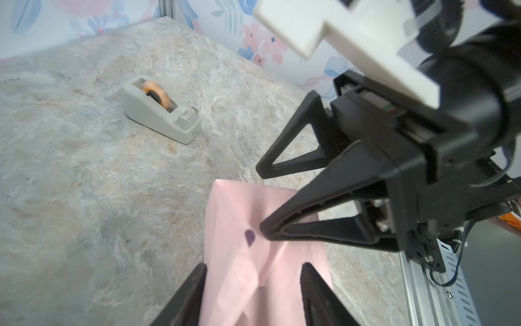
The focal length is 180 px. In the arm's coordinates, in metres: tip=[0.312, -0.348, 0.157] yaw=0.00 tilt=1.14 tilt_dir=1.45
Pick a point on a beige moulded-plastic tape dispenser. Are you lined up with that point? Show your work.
Beige moulded-plastic tape dispenser: pixel (161, 110)
Spot straight below the gripper: (221, 297)
Offset right in the picture ≈ -0.122 m
Offset up in the picture ≈ 0.223 m
Picture right, in the arm's axes = (cos(yaw), sin(yaw)) = (cos(0.00), sin(0.00)) = (1.000, 0.000)
Picture up, in the arm's axes = (-sin(yaw), cos(yaw)) = (0.000, 1.000)
Move = offset right × picture right + offset up × picture up = -0.122 × (1.000, 0.000) + 0.223 × (0.000, 1.000) = (-0.122, 0.223) m
New position = tip + move = (0.312, -0.348) + (-0.122, 0.223) = (0.190, -0.125) m
Distance to move = √((-0.122)² + 0.223²) = 0.254 m
Lined up (within 0.02 m)? 0.254 ≥ 0.02, so no
